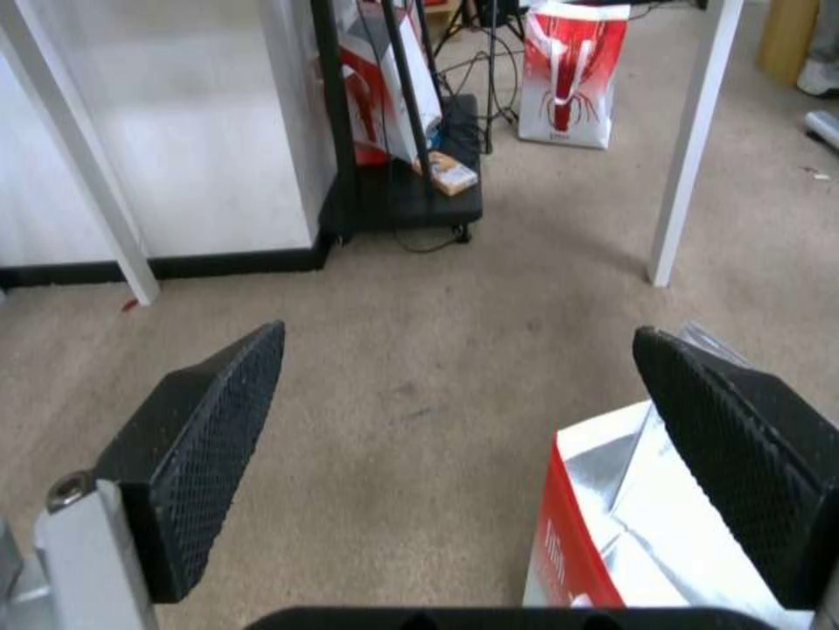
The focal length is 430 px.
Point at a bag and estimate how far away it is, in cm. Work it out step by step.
Pixel: (572, 40)
Opposite edges: (524, 66), (612, 76)
Size in pixels = sqrt((612 - 524)^2 + (76 - 66)^2) = 89 px
Real size ≈ 26.1 cm
Distance = focal length * real size / size in pixels = 430 * 26.1 / 89 = 126.1 cm
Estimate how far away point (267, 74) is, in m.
0.855
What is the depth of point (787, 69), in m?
1.543
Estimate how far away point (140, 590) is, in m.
0.063
